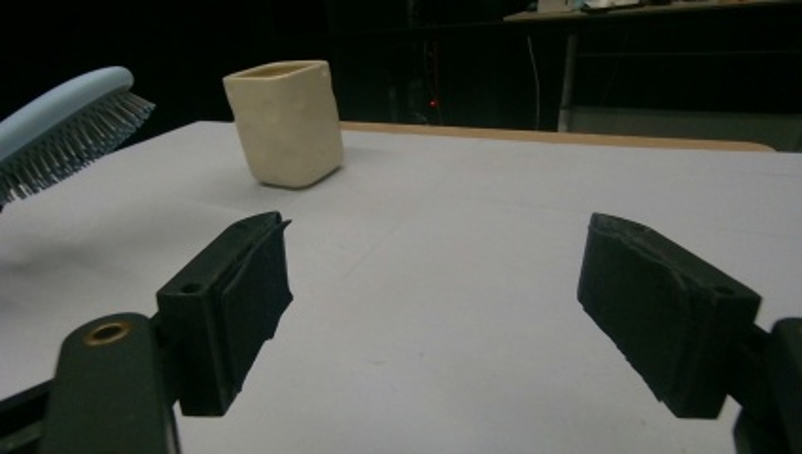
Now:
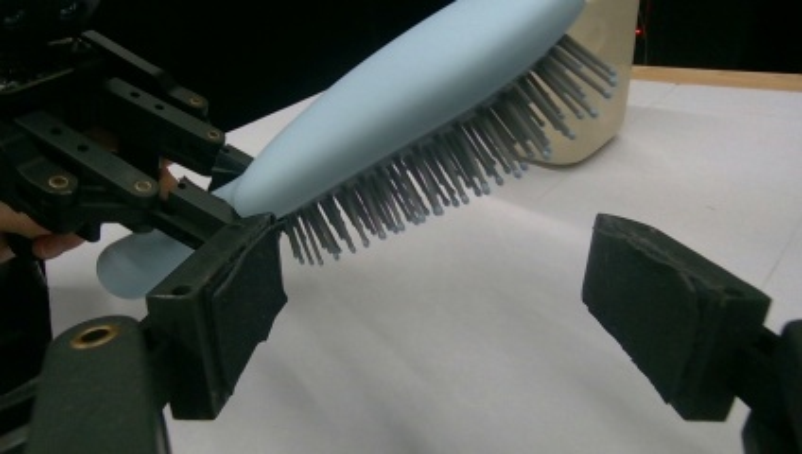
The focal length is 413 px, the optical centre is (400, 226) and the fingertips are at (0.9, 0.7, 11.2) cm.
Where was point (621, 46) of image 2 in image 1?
[324, 108]
